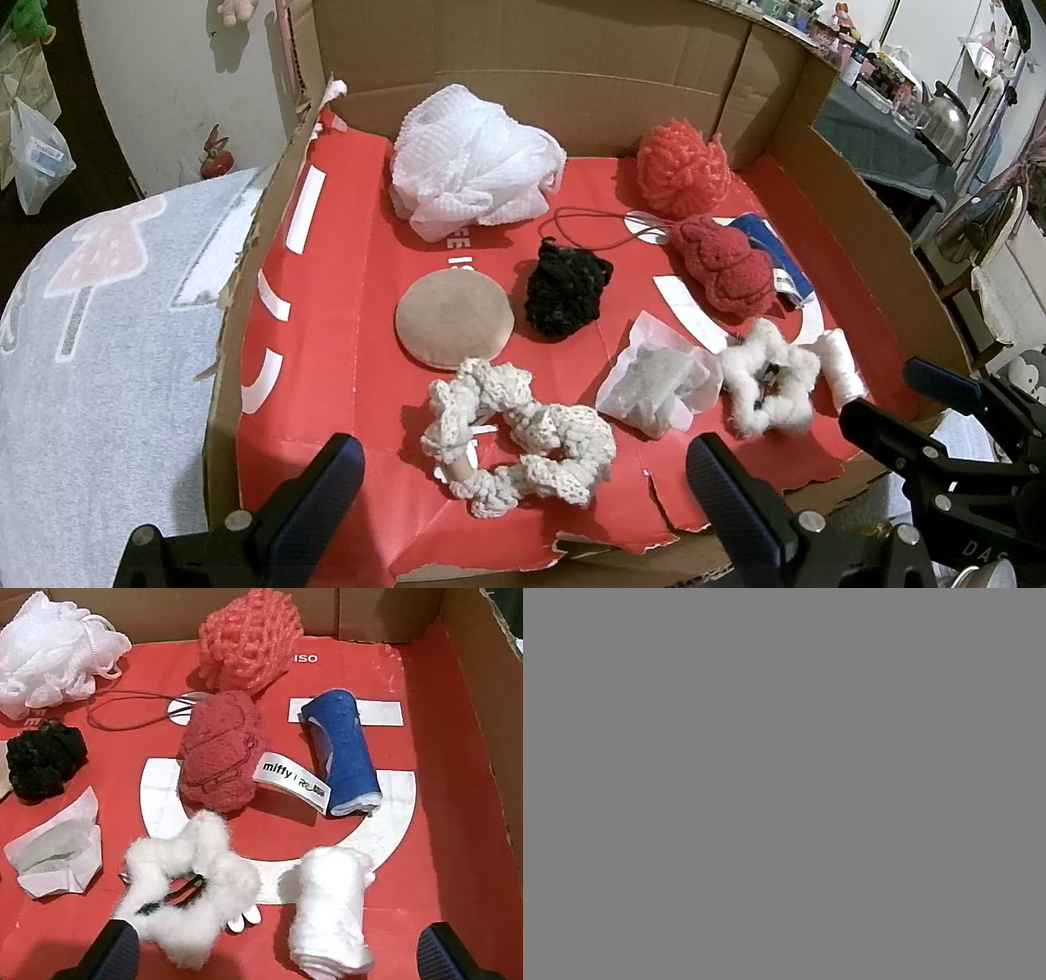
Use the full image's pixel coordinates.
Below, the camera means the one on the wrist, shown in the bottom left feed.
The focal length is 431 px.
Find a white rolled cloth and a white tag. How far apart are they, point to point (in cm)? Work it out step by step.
White rolled cloth: at (328, 917), depth ≈ 14.4 cm
White tag: at (293, 780), depth ≈ 17.8 cm
Gap across the image ≈ 5.0 cm
Depth gap = 17.8 − 14.4 = 3.4 cm
Straight-line distance = √(gap across the image² + depth gap²) = √(5.0² + 3.4²) = 6.0 cm
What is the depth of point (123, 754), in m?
0.225
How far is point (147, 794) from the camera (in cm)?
20.7
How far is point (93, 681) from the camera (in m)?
0.250
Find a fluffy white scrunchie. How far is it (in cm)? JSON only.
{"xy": [189, 888], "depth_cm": 17.1}
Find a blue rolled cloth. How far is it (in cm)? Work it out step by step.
Pixel: (341, 752)
Opposite edges: (319, 760), (367, 746)
Size in pixels = √((367 − 319)² + (760 − 746)²) = 50 px
Actual size ≈ 2.4 cm
Depth = focal length × actual size / size in pixels = 431 × 2.4 / 50 = 20.7 cm
